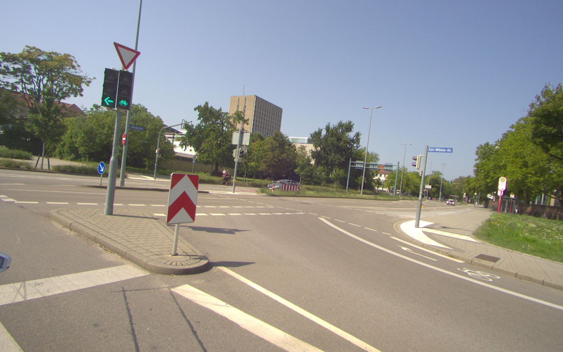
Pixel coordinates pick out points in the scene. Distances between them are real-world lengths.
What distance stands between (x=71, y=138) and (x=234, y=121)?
23.1m

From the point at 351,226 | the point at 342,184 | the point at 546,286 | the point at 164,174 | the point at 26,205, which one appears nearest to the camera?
the point at 546,286

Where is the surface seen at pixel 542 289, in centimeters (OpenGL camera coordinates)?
(566, -221, -631)

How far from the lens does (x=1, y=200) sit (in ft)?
23.9

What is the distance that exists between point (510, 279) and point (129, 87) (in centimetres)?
971

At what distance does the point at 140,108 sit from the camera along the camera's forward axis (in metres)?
36.6

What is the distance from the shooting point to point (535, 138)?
65.3 feet

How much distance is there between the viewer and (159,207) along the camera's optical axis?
9.44 m

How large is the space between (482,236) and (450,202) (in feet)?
238

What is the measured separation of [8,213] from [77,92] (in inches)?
2016

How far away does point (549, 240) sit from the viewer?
12.2 m

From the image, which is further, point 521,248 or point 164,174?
point 164,174

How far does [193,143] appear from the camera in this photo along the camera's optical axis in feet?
157

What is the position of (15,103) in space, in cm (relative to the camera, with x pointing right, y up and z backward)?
(-4301, 1236, -4653)

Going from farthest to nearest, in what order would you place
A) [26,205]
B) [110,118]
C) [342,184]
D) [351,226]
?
[342,184] > [110,118] > [351,226] > [26,205]

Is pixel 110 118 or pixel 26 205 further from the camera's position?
pixel 110 118

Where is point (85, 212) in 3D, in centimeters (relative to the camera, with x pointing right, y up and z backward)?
(-445, -61, -652)

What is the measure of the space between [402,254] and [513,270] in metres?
2.68

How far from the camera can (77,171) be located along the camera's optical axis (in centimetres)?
2557

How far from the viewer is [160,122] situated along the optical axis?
33.7 metres

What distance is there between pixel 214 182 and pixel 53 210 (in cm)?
2949

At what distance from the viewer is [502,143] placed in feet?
194
